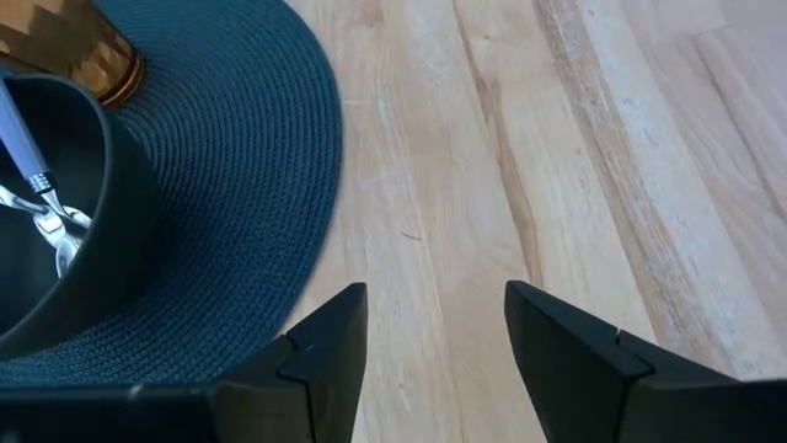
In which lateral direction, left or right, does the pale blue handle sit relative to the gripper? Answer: left
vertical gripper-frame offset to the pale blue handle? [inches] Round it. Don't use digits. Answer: up one inch
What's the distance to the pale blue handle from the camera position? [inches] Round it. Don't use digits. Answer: eight inches
